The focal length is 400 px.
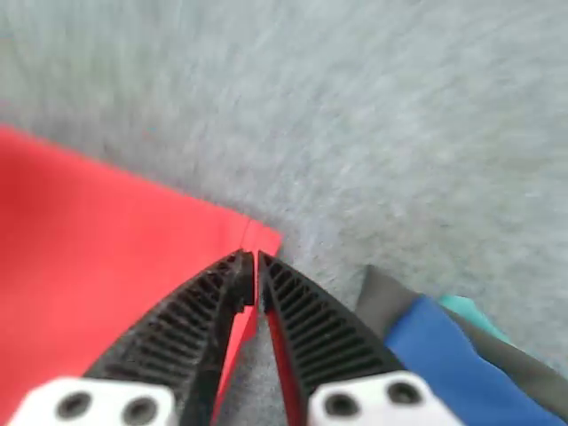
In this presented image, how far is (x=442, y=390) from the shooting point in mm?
187

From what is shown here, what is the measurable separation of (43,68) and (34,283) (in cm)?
10.2

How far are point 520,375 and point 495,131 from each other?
0.13 metres

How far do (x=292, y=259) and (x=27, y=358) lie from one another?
5.42 inches

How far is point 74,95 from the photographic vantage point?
0.19 metres

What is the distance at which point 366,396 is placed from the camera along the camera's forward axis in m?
0.07

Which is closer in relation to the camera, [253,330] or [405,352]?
[405,352]

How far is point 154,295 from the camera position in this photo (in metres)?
0.20

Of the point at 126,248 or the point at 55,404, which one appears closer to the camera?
the point at 55,404

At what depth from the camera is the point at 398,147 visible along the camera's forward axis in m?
0.22

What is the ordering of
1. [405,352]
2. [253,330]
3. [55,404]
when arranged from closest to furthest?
[55,404]
[405,352]
[253,330]

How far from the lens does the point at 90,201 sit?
0.20 meters

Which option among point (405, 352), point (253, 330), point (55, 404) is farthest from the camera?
point (253, 330)

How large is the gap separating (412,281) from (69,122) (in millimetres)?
197

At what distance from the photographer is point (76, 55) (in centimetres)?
19.2

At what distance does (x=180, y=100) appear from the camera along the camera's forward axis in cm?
20.2

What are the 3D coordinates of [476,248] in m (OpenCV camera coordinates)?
(0.115, 0.023, 0.236)

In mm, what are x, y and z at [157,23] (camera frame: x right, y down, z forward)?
(-60, -90, 198)

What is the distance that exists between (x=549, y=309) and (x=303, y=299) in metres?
0.21

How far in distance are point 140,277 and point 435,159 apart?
171 mm

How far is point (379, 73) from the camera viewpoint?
22.0cm

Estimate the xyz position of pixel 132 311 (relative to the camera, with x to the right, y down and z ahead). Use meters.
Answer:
(-0.073, 0.051, 0.202)

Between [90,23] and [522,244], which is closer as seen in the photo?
[90,23]
